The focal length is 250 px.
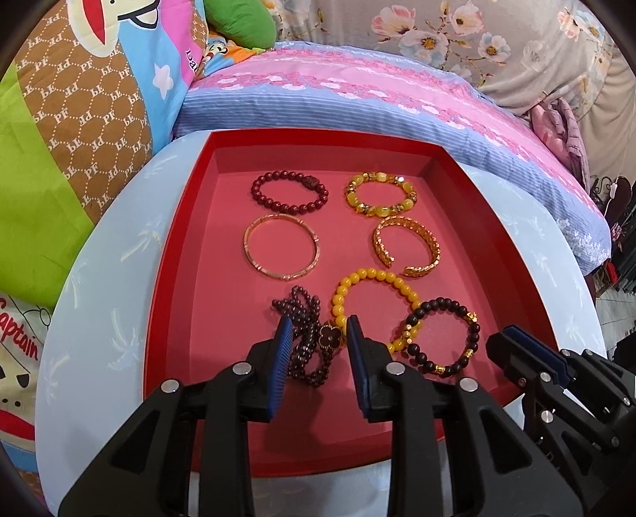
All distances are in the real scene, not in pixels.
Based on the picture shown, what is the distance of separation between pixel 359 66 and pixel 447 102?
10.60 inches

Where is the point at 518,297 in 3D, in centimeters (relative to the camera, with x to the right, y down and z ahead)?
(15.4, 3.0, 13.9)

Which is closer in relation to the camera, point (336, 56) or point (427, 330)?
point (427, 330)

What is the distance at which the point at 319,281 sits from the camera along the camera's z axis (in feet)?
0.550

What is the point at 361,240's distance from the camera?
0.194 m

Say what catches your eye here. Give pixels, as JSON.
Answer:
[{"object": "yellow bead bracelet", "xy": [374, 275]}]

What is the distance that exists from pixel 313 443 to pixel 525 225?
357 mm

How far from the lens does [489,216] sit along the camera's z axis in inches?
6.63

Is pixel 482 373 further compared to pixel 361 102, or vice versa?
pixel 361 102

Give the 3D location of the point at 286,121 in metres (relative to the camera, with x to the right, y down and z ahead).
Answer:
(-0.047, -0.208, 0.328)

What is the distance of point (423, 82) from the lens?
1.937 feet

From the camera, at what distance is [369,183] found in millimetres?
240

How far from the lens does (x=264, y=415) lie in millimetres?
64

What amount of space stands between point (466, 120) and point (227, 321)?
553 millimetres

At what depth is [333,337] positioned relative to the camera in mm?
140

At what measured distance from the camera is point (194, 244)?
6.21 inches

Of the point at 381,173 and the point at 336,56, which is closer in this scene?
the point at 381,173

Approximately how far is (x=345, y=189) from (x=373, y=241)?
64mm
